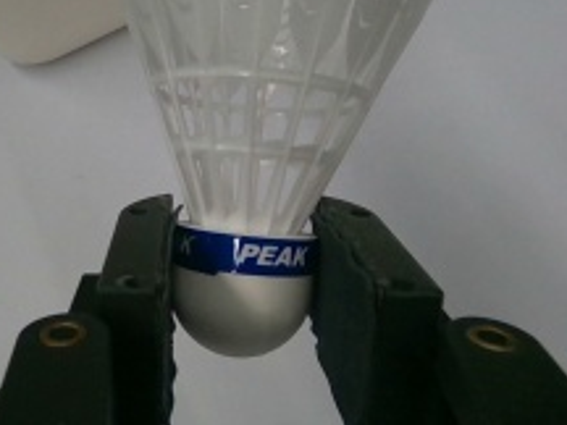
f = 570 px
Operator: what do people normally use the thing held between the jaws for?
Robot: it's hit back and forth over a net with rackets in badminton.
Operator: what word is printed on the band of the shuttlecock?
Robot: peak, in capital letters
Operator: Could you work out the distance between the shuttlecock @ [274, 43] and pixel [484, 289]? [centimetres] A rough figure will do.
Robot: 19 centimeters.
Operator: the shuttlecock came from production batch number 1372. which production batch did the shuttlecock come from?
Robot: the shuttlecock came from batch number 1372.
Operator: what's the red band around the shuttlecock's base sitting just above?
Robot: the band is blue, and it's above the white rounded tip
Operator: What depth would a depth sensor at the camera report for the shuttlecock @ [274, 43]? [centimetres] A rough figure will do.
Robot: 8 centimeters.
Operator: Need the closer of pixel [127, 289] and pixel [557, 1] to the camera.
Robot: Pixel [127, 289].
